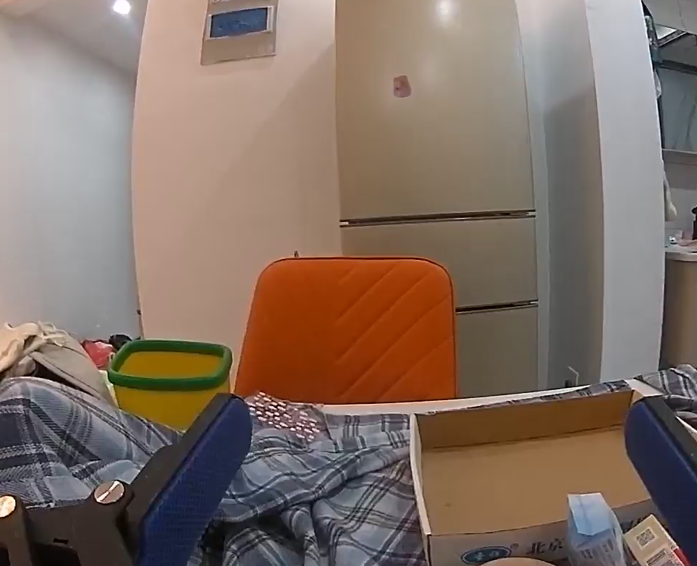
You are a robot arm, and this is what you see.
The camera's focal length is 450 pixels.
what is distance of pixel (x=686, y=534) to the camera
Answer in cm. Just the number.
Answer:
5.9
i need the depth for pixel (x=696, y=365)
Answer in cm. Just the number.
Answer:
120.0
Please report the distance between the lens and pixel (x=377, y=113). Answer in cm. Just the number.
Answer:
109.7
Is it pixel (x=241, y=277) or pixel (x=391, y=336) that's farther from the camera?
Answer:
pixel (x=241, y=277)
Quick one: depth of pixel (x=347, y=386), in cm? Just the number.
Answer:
64.2
